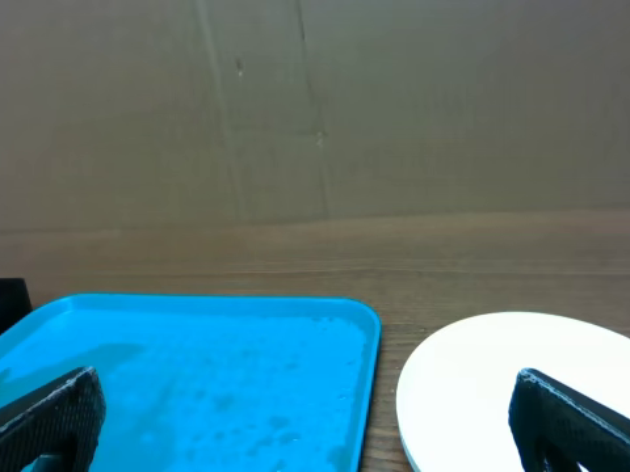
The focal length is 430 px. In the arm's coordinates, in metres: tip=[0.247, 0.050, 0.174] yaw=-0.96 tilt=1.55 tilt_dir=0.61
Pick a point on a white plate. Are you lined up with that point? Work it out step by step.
White plate: pixel (463, 365)
Going straight down, the gripper lands: below the image
Gap right in the image ≈ 0.094 m
Gap up in the image ≈ 0.174 m
Image right, in the arm's axes = (cos(yaw), sin(yaw)) = (cos(-0.96), sin(-0.96)) = (0.574, -0.819)
Image up, in the arm's axes = (-sin(yaw), cos(yaw)) = (0.819, 0.574)
Move = gap right * image right + gap up * image up = 0.094 * (0.574, -0.819) + 0.174 * (0.819, 0.574) = (0.196, 0.023) m
Goal = tip + move = (0.247, 0.050) + (0.196, 0.023) = (0.443, 0.073) m
Length of the move = sqrt(0.196^2 + 0.023^2) = 0.197 m
Lined up (within 0.02 m)? 0.197 >= 0.02, so no
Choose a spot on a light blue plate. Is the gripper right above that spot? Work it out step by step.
Light blue plate: pixel (236, 373)
Going straight down, the gripper lands: below the image
Gap right in the image ≈ -0.090 m
Gap up in the image ≈ 0.212 m
Image right, in the arm's axes = (cos(yaw), sin(yaw)) = (cos(-0.96), sin(-0.96)) = (0.574, -0.819)
Image up, in the arm's axes = (-sin(yaw), cos(yaw)) = (0.819, 0.574)
Move = gap right * image right + gap up * image up = -0.090 * (0.574, -0.819) + 0.212 * (0.819, 0.574) = (0.122, 0.195) m
Goal = tip + move = (0.247, 0.050) + (0.122, 0.195) = (0.369, 0.245) m
Length of the move = sqrt(0.122^2 + 0.195^2) = 0.230 m
Lined up (within 0.02 m)? 0.230 >= 0.02, so no
